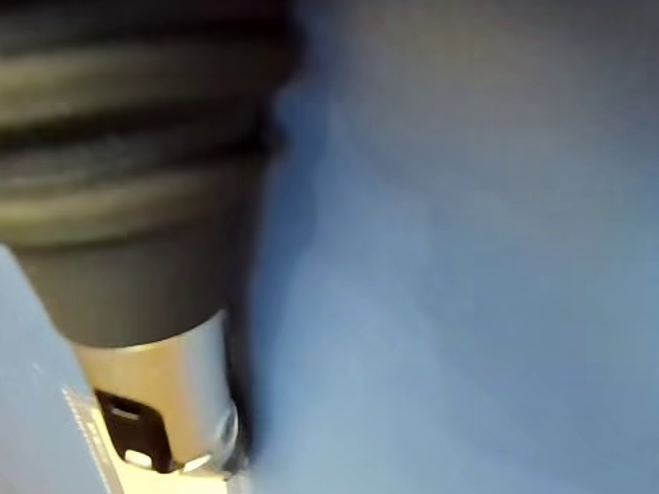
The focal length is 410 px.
Q: ok so point (464,18) and point (31,182), which one is further away from the camera in this shot
A: Point (464,18)
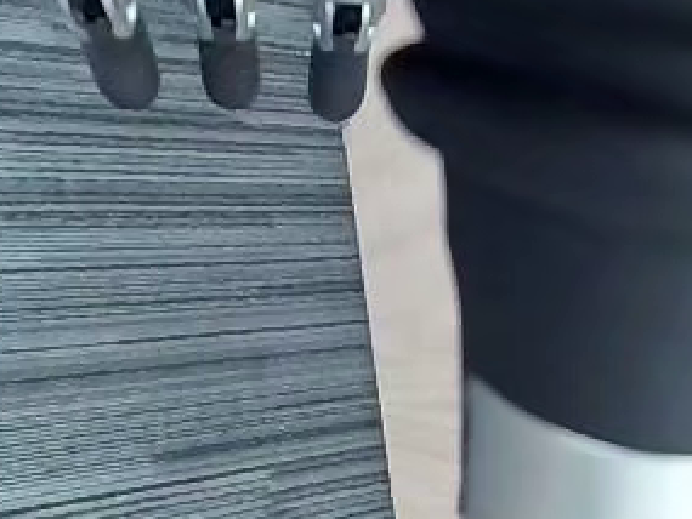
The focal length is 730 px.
Q: ok so point (61,275) and point (236,146), which one is further away from the camera in this shot
A: Point (236,146)
